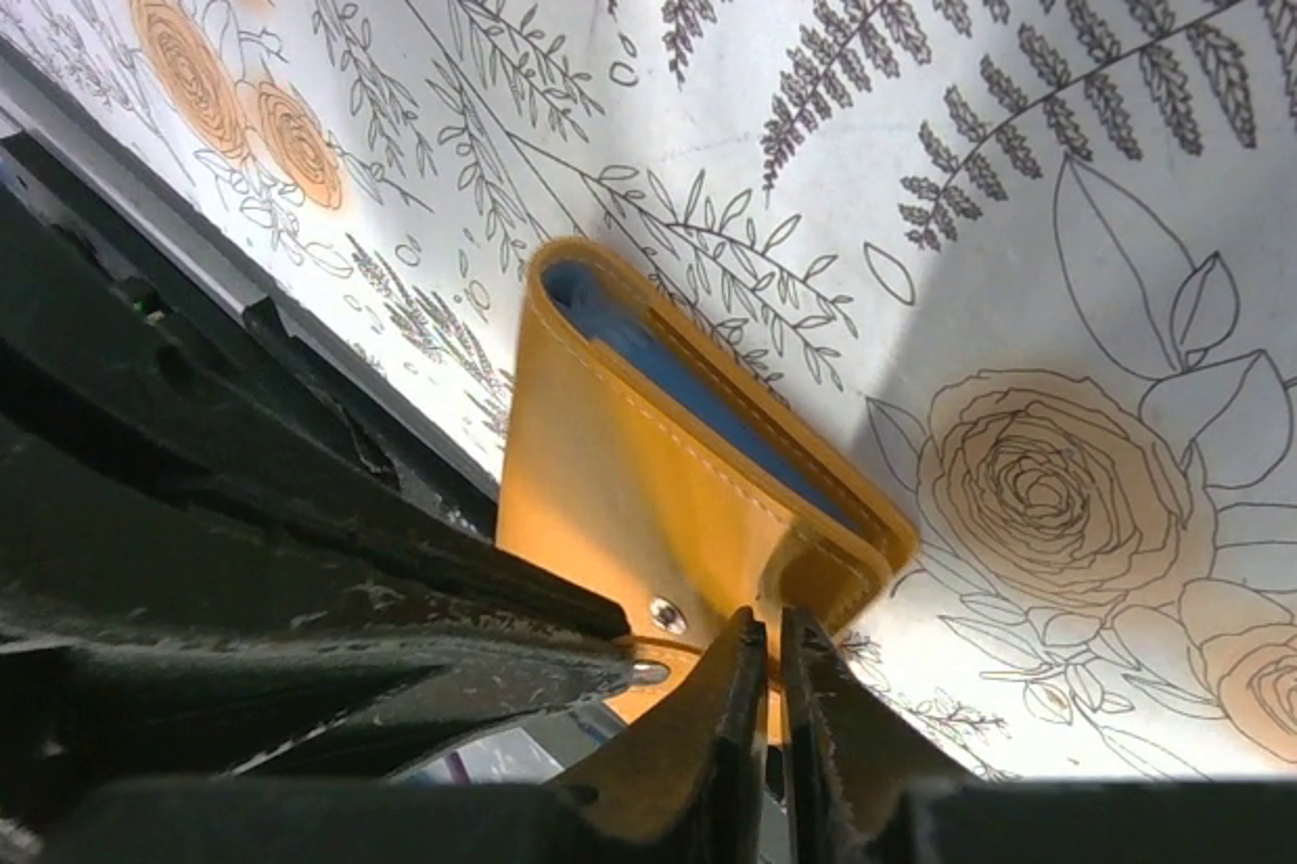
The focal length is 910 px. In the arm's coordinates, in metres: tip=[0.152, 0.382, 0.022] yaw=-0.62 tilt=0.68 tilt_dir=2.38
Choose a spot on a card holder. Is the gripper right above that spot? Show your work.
Card holder: pixel (680, 501)
Going straight down, the gripper lands at: (834, 562)
Offset right in the picture ≈ -0.020 m
Offset up in the picture ≈ 0.015 m
Picture right, in the arm's axes = (cos(yaw), sin(yaw)) = (cos(-0.62), sin(-0.62)) = (0.814, -0.581)
Picture up, in the arm's axes = (-sin(yaw), cos(yaw)) = (0.581, 0.814)
Move = offset right * picture right + offset up * picture up = -0.020 * (0.814, -0.581) + 0.015 * (0.581, 0.814) = (-0.008, 0.024) m
New position = tip + move = (0.152, 0.382) + (-0.008, 0.024) = (0.144, 0.406) m
Length of the move = sqrt((-0.008)^2 + 0.024^2) = 0.025 m
Lined up (within 0.02 m)? 0.025 >= 0.02, so no
